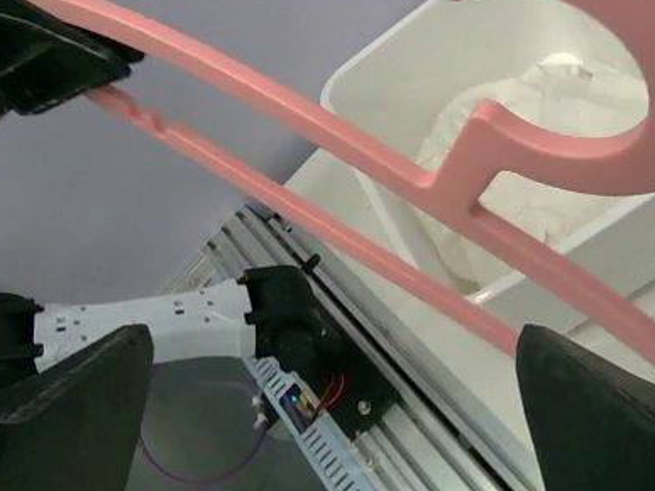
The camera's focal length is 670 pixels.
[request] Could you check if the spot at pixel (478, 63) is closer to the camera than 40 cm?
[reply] No.
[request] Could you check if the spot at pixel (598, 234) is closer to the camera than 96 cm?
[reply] Yes.
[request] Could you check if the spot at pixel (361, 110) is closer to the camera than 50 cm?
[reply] No.
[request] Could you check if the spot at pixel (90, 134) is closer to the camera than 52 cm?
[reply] No.
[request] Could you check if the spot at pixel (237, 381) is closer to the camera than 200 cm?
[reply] Yes.
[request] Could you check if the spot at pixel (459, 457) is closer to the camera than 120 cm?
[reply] Yes.
